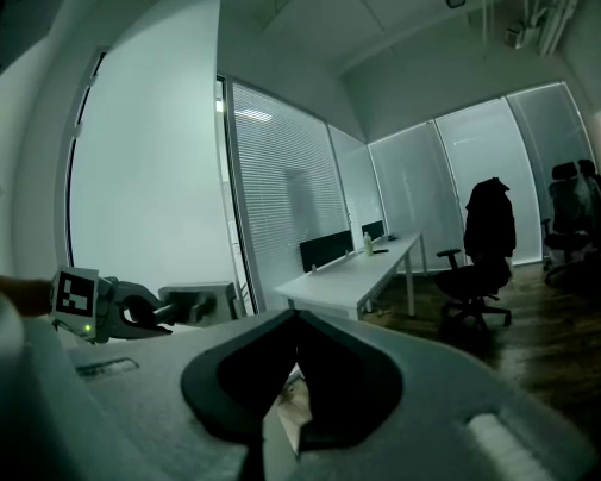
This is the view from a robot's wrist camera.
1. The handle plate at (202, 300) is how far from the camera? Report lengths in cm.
26.2cm
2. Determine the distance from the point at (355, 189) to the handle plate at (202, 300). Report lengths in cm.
217.2cm
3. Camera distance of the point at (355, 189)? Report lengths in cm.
212.6cm
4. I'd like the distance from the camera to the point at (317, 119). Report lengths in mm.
1716mm
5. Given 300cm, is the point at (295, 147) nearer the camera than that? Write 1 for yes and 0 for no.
1
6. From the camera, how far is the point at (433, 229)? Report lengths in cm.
231.9cm
